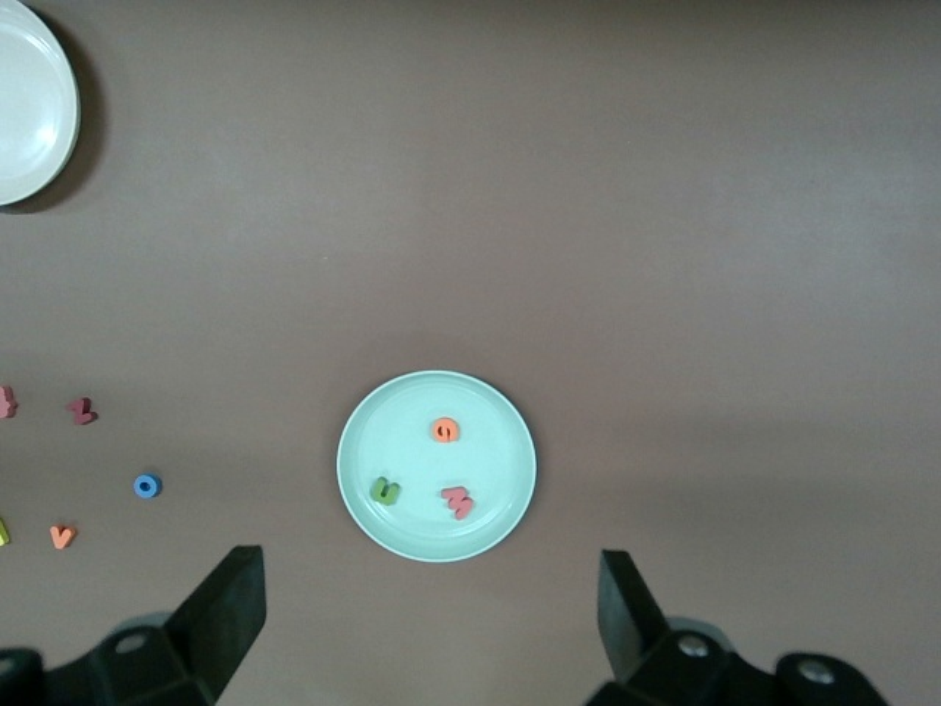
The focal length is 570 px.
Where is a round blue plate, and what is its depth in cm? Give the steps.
Position in the image: (387, 441)
Endpoints: (337, 466), (535, 466)
Apparent size = 535 - 337 = 198 px
True size: about 19.9 cm
Distance = focal length * true size / apparent size = 570 * 19.9 / 198 = 57.3 cm
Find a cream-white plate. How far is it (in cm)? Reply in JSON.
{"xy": [37, 80], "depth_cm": 54.7}
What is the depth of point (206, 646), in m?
0.117
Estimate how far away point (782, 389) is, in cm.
56.6
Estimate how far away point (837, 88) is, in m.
0.527
